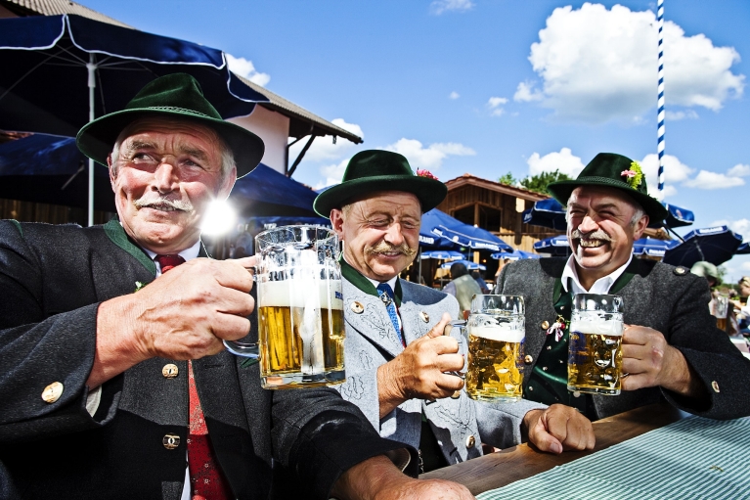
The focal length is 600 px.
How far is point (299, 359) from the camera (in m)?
0.740
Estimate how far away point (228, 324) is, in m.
0.735
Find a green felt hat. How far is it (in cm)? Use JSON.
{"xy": [172, 107], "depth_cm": 105.7}
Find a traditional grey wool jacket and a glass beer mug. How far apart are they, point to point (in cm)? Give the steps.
Traditional grey wool jacket: pixel (407, 418), depth ≈ 122.7 cm
Glass beer mug: pixel (298, 309), depth ≈ 74.4 cm
Offset across the image ≈ 31.2 cm
Depth offset = 122.7 - 74.4 = 48.3 cm
Distance = √(offset across the image² + depth offset²) = √(31.2² + 48.3²) = 57.5 cm
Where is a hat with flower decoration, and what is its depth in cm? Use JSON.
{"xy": [380, 179], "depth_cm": 136.1}
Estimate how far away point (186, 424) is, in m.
0.952
